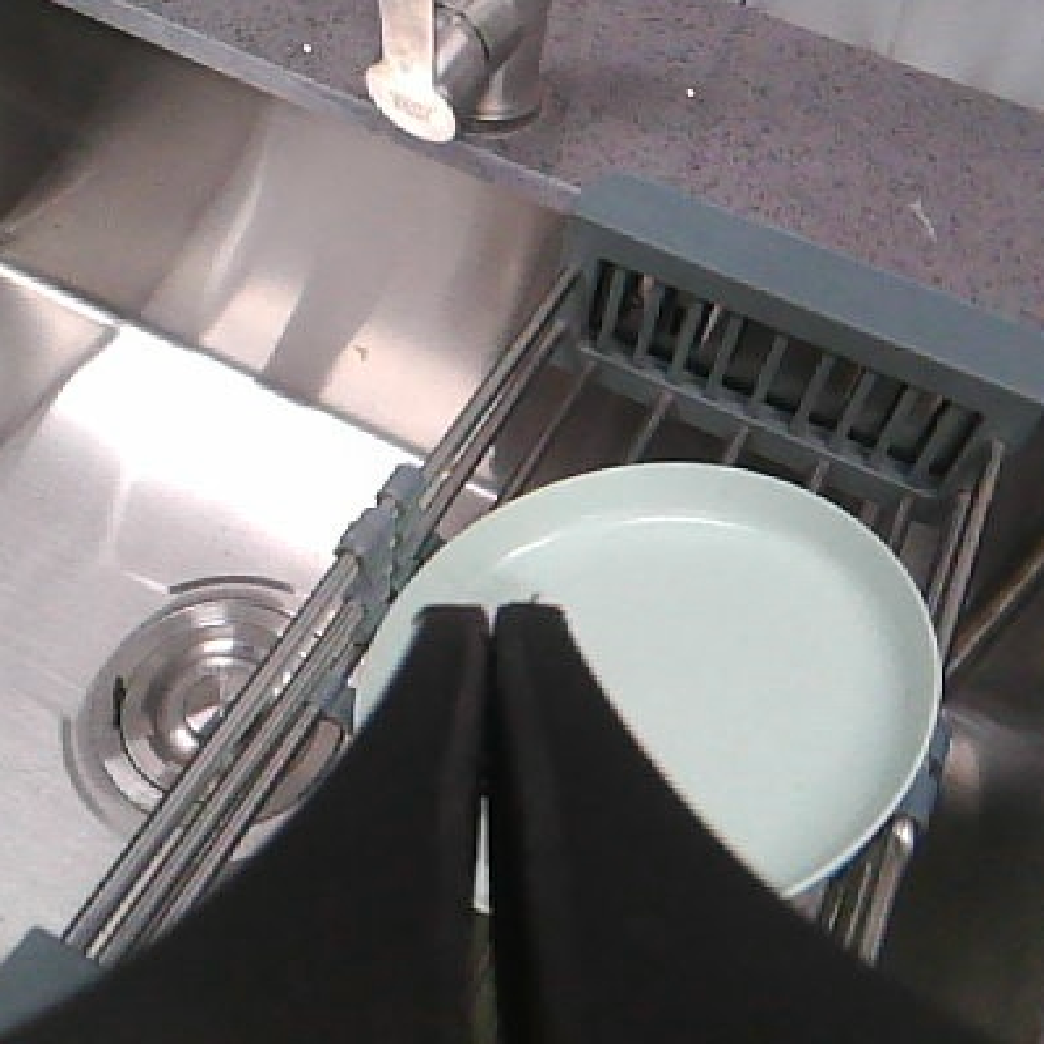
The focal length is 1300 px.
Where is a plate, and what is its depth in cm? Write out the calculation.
Location: (749, 626)
Edge pixels: (440, 550), (926, 745)
Size in the image = √((926 − 440)² + (745 − 550)²) = 524 px
Real size ≈ 17.4 cm
Distance = focal length × real size / size in the image = 1300 × 17.4 / 524 = 43.2 cm
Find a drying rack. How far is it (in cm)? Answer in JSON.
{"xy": [692, 336], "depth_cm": 52.3}
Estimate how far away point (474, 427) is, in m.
0.49
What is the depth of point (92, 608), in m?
0.61
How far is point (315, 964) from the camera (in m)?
0.07
